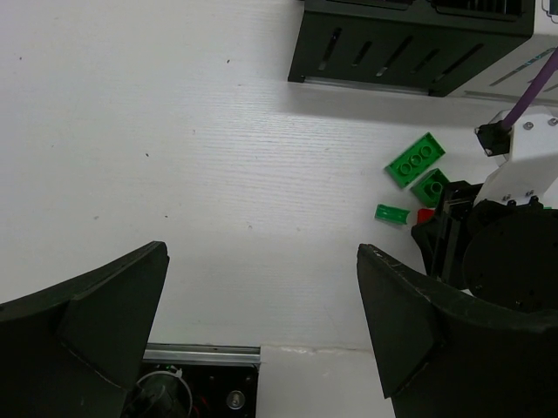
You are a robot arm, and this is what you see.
Cutting the print down the middle and keeping only the right piece, would you still have most of the green lego at [396, 215]?

yes

If the green lego at [396, 215] were reflected across the gripper in the camera view, which side of the gripper would it end up on, right or left?

left

